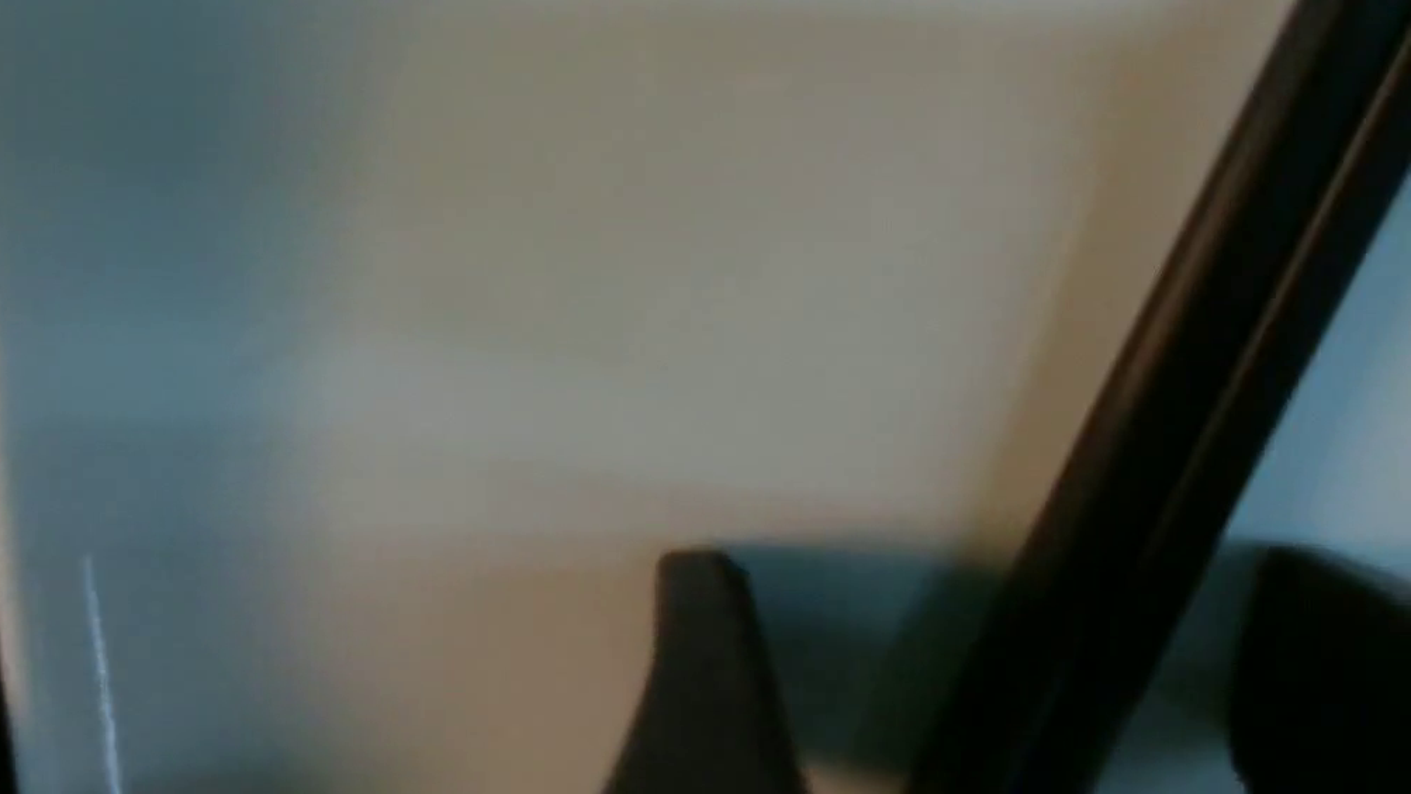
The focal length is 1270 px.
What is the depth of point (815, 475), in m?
0.12
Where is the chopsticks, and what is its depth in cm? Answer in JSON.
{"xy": [1199, 400], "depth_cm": 10.7}
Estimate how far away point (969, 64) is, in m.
0.10
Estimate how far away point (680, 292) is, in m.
0.11
